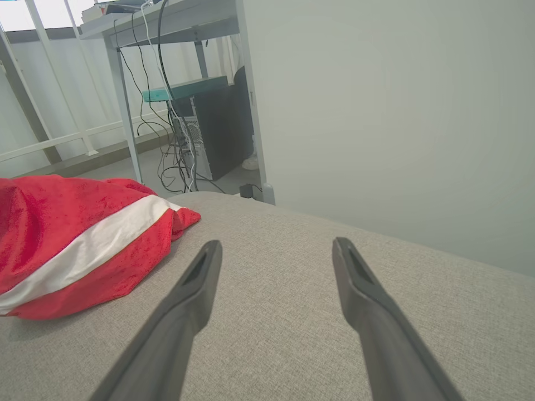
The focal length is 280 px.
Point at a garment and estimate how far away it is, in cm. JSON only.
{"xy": [71, 235], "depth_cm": 27.7}
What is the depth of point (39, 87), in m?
1.486
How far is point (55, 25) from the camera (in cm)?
147.2
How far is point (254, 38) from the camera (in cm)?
63.0
